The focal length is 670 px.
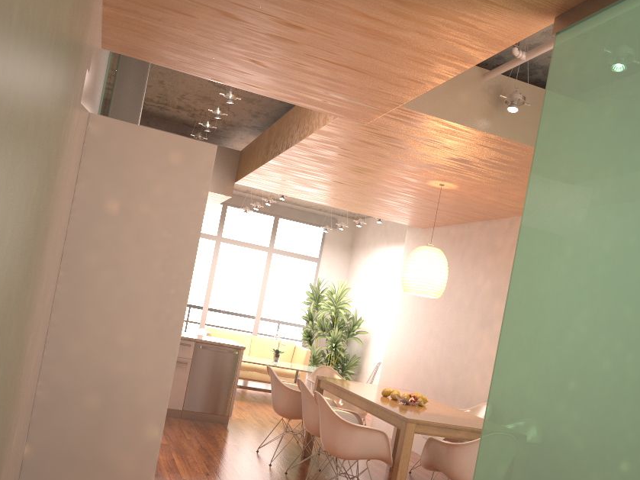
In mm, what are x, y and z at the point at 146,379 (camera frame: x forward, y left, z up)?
(3798, 1000, -800)

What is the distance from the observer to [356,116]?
410 centimetres

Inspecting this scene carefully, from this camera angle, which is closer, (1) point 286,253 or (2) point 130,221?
(2) point 130,221

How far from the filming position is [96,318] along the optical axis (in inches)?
147

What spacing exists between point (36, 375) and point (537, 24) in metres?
2.80

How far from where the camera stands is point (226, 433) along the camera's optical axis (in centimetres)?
695

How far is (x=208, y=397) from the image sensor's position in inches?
290

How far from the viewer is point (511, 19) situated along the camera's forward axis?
2574 mm

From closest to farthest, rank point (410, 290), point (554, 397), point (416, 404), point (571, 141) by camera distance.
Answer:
point (554, 397) < point (571, 141) < point (416, 404) < point (410, 290)

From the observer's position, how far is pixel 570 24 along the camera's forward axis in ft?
7.85

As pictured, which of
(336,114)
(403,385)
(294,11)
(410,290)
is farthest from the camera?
(403,385)

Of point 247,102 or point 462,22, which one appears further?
point 247,102

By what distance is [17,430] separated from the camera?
274cm

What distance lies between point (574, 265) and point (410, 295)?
693 centimetres

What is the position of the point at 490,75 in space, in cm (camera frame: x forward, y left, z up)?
(444, -109, 104)

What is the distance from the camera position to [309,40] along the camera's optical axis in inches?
123

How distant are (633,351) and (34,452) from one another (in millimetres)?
3134

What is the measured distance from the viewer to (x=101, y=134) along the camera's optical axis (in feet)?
12.4

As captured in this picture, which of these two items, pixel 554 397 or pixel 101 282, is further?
pixel 101 282

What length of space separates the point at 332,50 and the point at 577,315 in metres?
1.75

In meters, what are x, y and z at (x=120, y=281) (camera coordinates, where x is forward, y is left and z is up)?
(3.78, 1.13, -0.24)

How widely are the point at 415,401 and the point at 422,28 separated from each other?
11.7 ft

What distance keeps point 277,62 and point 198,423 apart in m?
4.80
